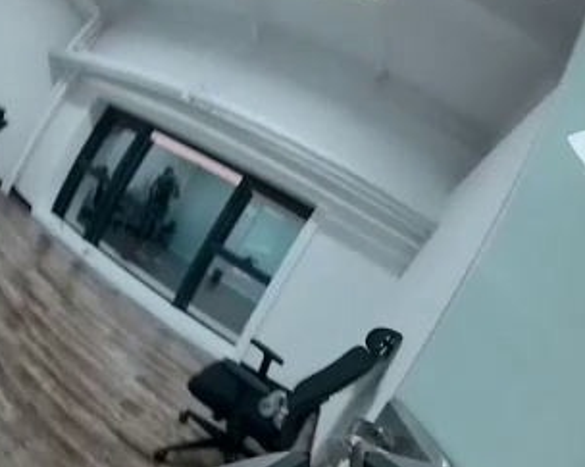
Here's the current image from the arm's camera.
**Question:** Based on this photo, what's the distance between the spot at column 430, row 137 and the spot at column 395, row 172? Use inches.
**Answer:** About 18.9 in.

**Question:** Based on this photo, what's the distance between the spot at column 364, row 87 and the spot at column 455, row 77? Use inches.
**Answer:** About 30.8 in.

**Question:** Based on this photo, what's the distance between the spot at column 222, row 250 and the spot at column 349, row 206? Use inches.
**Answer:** About 50.7 in.

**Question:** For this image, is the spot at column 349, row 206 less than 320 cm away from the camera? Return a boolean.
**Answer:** True

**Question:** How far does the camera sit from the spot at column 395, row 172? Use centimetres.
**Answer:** About 236.7 cm.

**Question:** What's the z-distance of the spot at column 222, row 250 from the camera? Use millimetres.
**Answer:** About 2885 mm.

